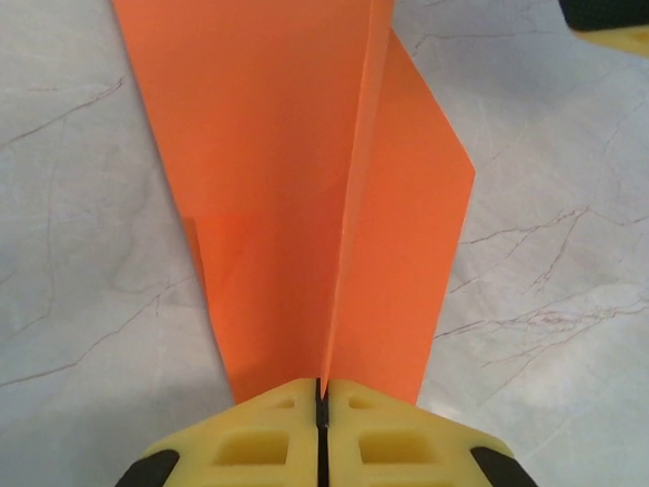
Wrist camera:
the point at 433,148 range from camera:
14.0cm
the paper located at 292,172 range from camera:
11.8cm
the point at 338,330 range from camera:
10.6cm
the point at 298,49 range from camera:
13.7cm
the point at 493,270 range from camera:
13.0cm
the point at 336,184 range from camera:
12.1cm
